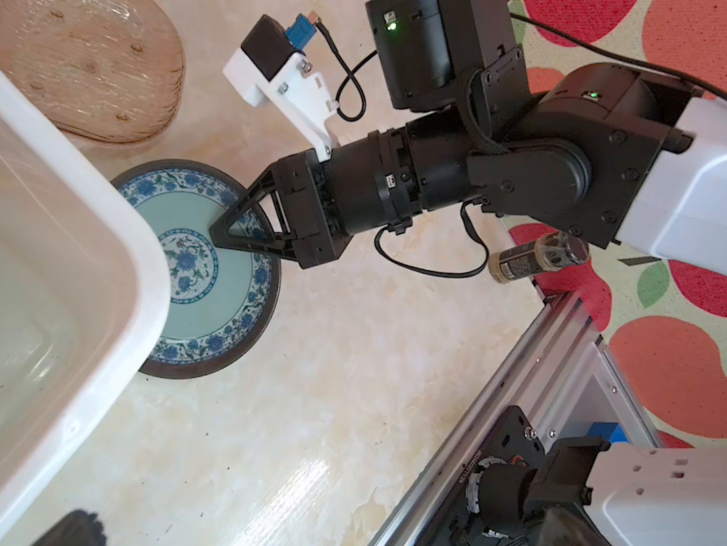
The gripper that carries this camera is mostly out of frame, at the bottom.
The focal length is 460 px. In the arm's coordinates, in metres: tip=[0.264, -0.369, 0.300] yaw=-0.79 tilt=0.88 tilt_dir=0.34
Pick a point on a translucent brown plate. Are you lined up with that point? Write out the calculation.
Translucent brown plate: at (80, 39)
Going straight down, the gripper lands at: (131, 458)
Gap right in the picture ~ -0.077 m
Gap up in the picture ~ 0.311 m
Picture right, in the arm's axes = (cos(yaw), sin(yaw)) = (cos(-0.79), sin(-0.79)) = (0.704, -0.710)
Picture up, in the arm's axes = (-sin(yaw), cos(yaw)) = (0.710, 0.704)
Move = gap right * picture right + gap up * picture up = -0.077 * (0.704, -0.710) + 0.311 * (0.710, 0.704) = (0.167, 0.274) m
New position = tip + move = (0.264, -0.369) + (0.167, 0.274) = (0.431, -0.095) m
Distance to move = sqrt(0.167**2 + 0.274**2) = 0.321 m
Lined up (within 0.02 m)? 0.321 >= 0.02, so no
